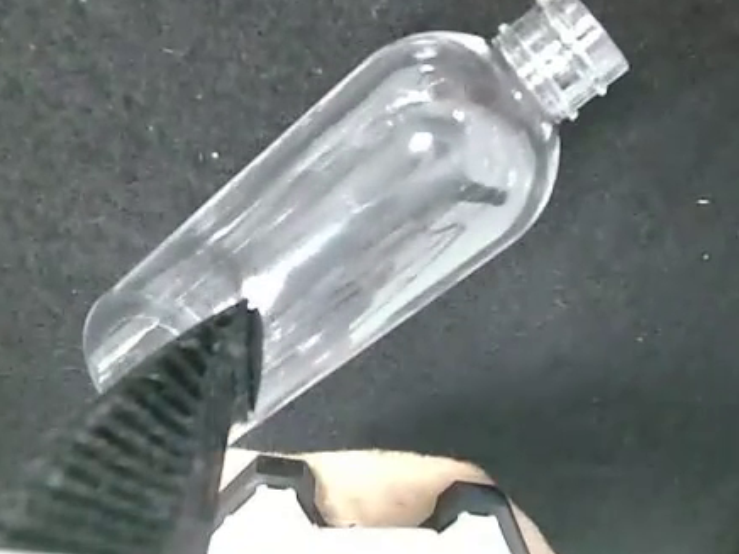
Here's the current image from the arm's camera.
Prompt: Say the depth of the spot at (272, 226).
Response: 0.160 metres

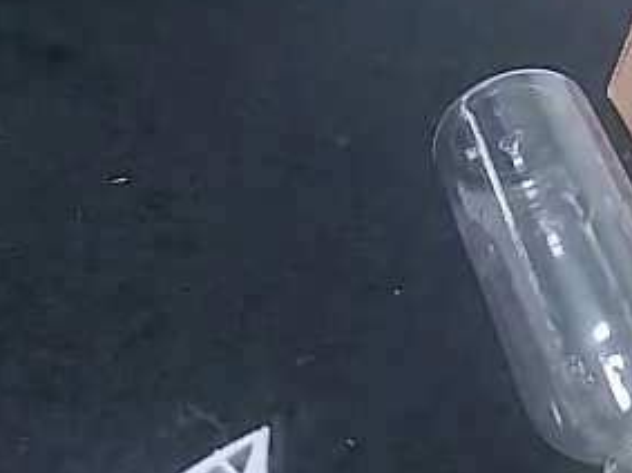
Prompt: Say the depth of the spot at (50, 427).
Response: 0.204 metres

